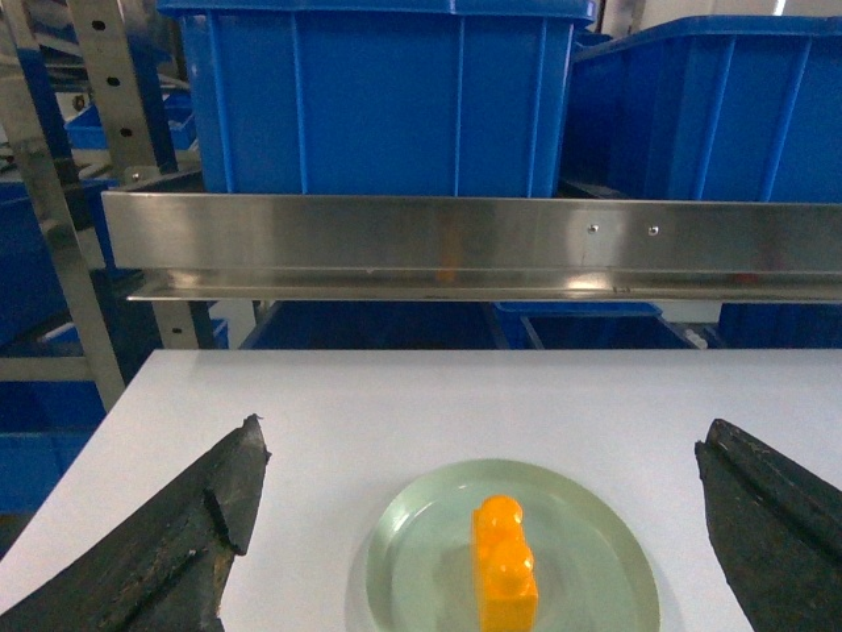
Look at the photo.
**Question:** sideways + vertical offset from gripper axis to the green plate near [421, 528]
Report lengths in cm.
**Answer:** left 1.5, down 24.4

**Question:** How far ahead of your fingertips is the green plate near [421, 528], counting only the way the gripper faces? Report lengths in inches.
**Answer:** 6.9

